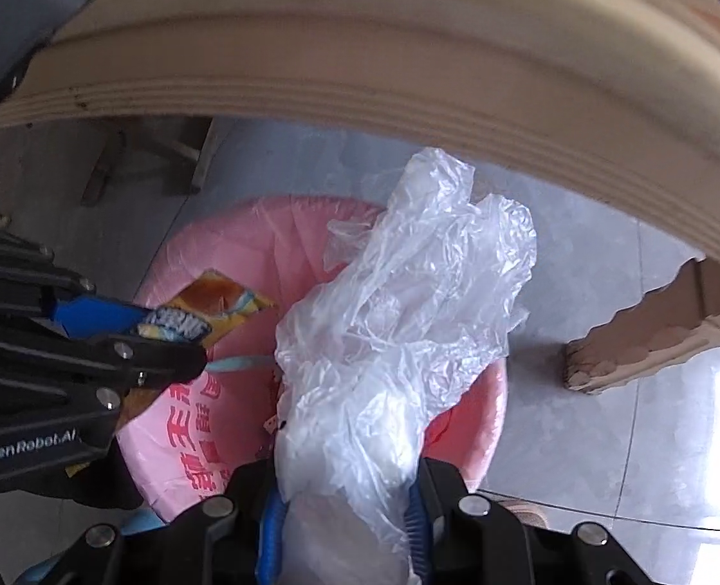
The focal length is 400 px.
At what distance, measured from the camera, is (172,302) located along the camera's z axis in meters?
0.146

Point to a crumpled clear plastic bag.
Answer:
(399, 334)

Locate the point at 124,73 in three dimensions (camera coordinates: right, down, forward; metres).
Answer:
(-0.136, -0.135, 0.178)

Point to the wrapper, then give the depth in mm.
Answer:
(213, 302), 150 mm

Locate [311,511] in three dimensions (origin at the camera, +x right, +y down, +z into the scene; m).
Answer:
(-0.011, 0.048, 0.078)

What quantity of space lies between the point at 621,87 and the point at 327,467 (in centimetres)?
16.4

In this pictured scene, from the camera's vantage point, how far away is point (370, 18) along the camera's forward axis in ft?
0.408

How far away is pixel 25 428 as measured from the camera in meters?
0.056

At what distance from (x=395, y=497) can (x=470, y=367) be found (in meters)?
0.044

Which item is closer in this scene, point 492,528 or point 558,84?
point 492,528

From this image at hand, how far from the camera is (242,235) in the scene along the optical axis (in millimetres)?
282

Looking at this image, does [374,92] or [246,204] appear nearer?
[374,92]

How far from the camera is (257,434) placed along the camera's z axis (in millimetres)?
395

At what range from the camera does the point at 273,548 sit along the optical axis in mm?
66

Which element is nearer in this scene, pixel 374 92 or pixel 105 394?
pixel 105 394

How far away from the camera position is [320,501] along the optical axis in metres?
0.077

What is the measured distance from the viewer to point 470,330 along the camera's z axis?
109 mm

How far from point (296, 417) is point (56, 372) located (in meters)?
0.067

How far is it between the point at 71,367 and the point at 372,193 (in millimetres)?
571
